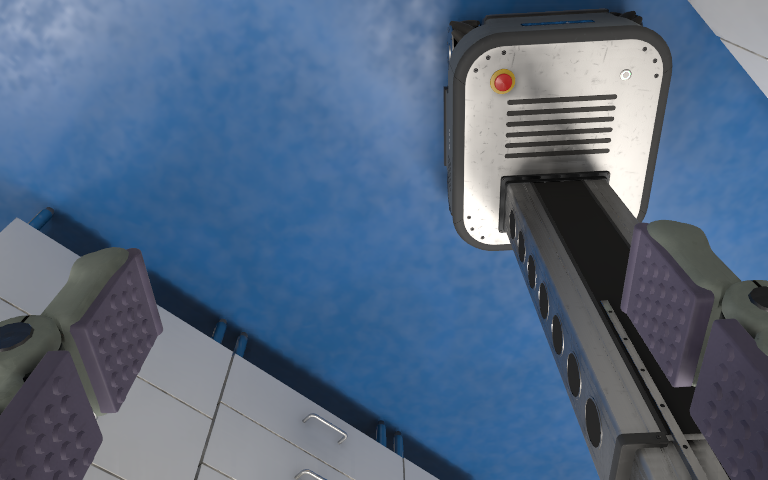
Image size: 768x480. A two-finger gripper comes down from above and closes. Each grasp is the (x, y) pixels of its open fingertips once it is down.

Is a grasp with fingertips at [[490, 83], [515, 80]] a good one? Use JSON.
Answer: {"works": true}

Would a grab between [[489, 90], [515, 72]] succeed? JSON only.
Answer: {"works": true}

